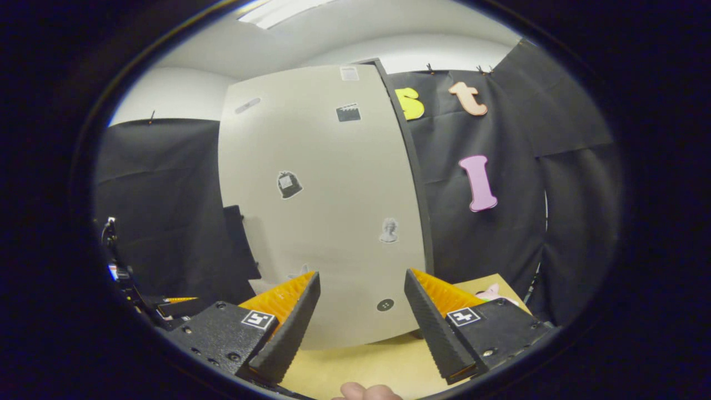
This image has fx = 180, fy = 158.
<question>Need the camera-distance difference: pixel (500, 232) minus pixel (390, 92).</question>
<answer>by 38.1 cm</answer>
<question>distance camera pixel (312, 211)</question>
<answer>It's roughly 30.7 cm from the lens.</answer>
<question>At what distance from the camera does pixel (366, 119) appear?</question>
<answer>It's roughly 33.1 cm from the lens.</answer>
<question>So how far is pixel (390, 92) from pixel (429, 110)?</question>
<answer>The distance is about 76.0 cm.</answer>
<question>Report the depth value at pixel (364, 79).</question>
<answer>Around 33.3 cm.</answer>
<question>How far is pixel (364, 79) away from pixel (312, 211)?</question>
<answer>Approximately 37.1 cm.</answer>
